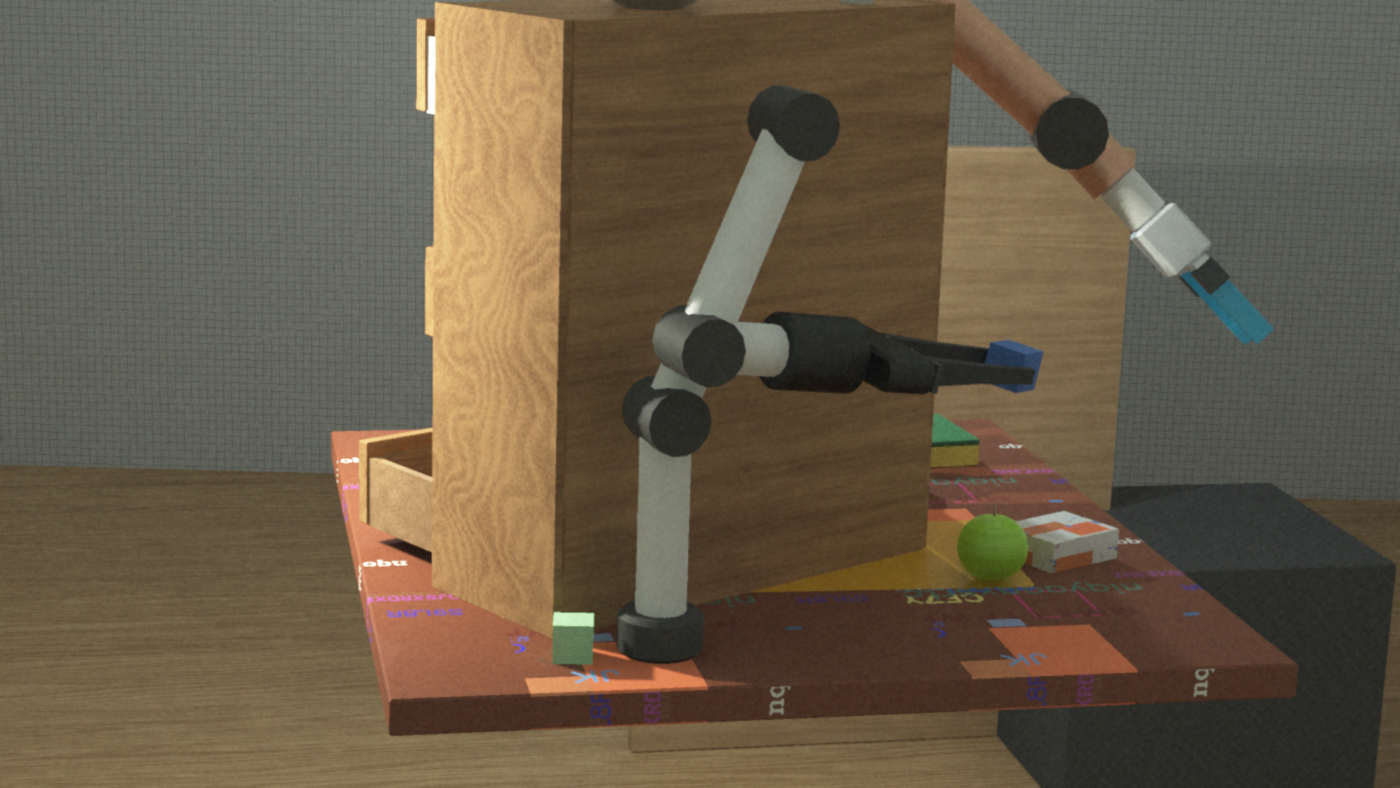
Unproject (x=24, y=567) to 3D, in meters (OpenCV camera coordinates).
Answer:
(-1.383, 0.355, 5.077)

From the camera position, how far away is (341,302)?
575.0cm

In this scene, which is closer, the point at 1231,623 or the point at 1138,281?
the point at 1231,623

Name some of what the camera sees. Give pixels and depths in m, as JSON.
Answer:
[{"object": "block", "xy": [573, 638], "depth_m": 1.950}]

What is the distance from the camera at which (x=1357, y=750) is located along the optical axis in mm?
4073

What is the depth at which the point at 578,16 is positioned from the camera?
1.936 meters

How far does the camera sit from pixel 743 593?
7.024 feet

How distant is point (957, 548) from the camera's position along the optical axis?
7.209 feet

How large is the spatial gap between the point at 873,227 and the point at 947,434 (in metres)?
0.483

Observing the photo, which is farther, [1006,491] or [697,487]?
[1006,491]

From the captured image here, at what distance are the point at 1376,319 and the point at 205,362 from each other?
2.736 metres

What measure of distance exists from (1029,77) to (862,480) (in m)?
0.464

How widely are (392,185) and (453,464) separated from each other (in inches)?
144.76

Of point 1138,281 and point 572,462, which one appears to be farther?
point 1138,281

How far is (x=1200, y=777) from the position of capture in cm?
402.7

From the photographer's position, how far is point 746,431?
6.906 ft

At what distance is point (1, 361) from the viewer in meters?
5.772

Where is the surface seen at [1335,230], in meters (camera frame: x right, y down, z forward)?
(1.473, -0.379, 5.744)
